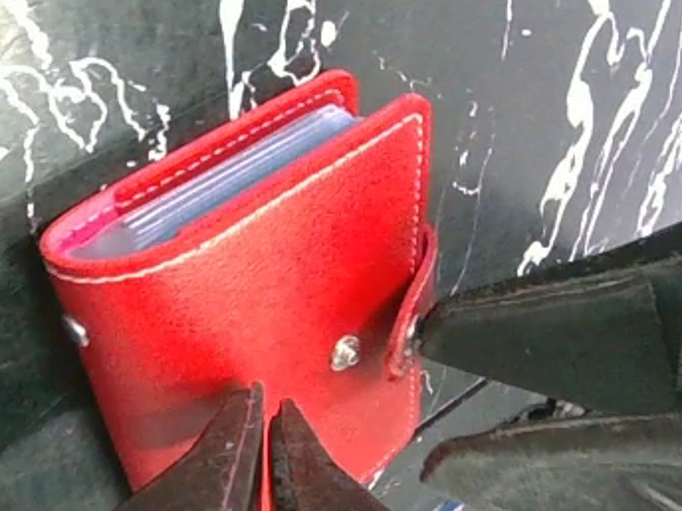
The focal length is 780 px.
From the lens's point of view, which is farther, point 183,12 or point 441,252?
point 441,252

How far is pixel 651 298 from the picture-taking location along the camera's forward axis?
16.6 cm

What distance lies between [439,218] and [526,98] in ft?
0.145

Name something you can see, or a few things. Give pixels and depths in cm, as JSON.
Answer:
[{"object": "card holder", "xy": [250, 307], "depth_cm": 13.8}]

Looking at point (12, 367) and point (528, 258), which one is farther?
point (528, 258)

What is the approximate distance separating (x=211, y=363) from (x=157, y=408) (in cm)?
1.3

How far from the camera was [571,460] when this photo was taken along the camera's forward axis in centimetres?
13.6

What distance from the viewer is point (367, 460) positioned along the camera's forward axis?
200mm

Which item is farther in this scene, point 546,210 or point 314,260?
point 546,210

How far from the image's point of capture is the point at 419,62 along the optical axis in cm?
18.4

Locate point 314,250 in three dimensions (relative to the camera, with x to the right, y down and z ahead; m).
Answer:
(-0.005, -0.001, 0.143)

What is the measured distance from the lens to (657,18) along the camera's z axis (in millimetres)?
278

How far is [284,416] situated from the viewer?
129 mm

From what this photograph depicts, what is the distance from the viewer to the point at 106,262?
0.117 metres

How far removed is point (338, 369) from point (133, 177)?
6.4 cm

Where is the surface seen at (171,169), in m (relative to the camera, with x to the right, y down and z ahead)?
(-0.030, -0.015, 0.135)

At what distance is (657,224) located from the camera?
1.266ft

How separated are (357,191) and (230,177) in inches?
0.92
